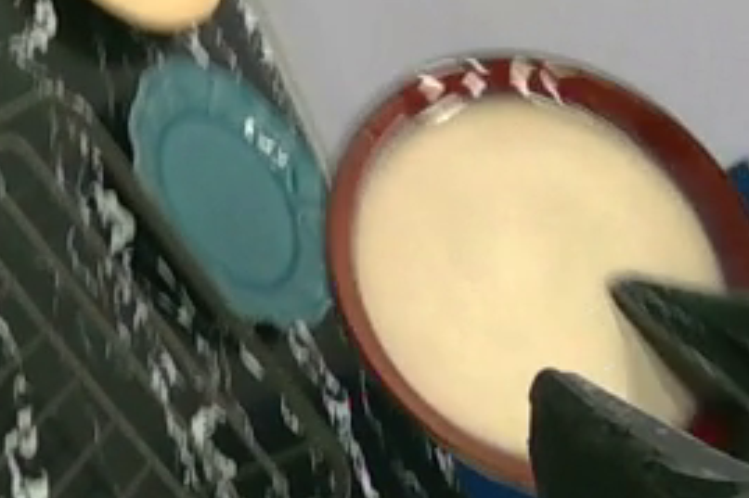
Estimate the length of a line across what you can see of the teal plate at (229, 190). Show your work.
True size: about 20.9 cm
Edges: (152, 64), (329, 307)
Size in the image = sqrt((329 - 152)^2 + (307 - 64)^2) = 301 px
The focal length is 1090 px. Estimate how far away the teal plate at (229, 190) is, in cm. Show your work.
Distance from the camera = focal length * true size / size in the image = 1090 * 20.9 / 301 = 75.7 cm
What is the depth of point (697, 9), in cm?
79.3
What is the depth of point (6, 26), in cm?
68.9
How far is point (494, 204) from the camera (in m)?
0.486
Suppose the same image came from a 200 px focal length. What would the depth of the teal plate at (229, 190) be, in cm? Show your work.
Distance from the camera = focal length * true size / size in the image = 200 * 20.9 / 301 = 13.9 cm
